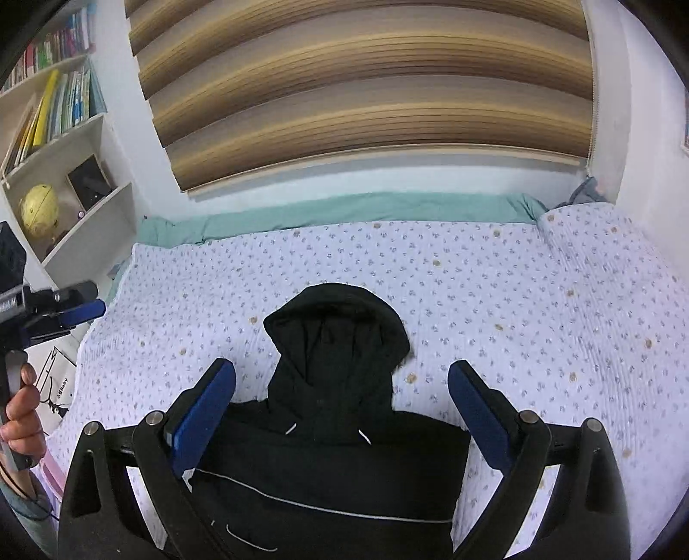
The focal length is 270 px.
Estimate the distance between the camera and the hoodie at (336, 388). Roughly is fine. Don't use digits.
nineteen inches
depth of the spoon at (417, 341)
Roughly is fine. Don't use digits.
no spoon in this image
